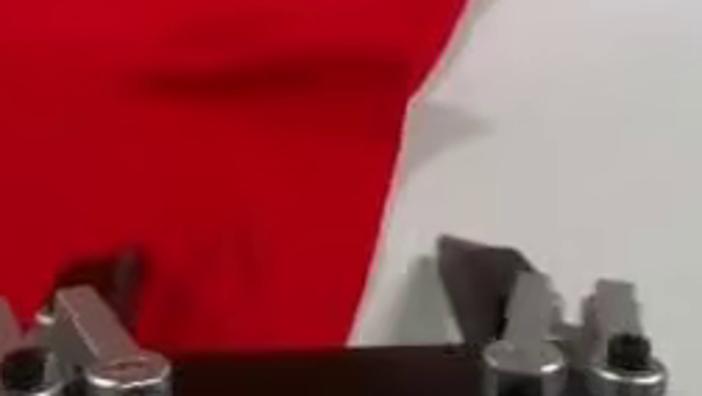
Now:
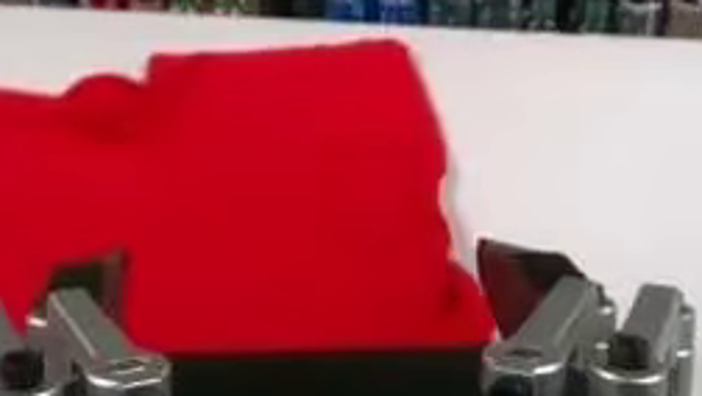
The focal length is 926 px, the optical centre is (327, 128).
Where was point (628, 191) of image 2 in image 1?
out of view
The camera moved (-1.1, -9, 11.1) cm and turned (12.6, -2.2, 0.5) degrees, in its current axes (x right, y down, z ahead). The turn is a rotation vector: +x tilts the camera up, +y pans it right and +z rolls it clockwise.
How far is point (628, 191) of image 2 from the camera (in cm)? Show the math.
Match in image 1: out of view, so can't triangulate
Depth by eye: about 41.6 cm
